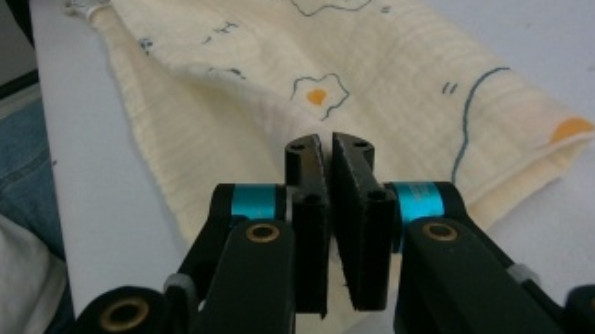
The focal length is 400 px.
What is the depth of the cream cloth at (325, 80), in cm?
19.8
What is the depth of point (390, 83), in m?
0.169
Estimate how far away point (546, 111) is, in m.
0.137
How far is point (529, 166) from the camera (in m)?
0.136
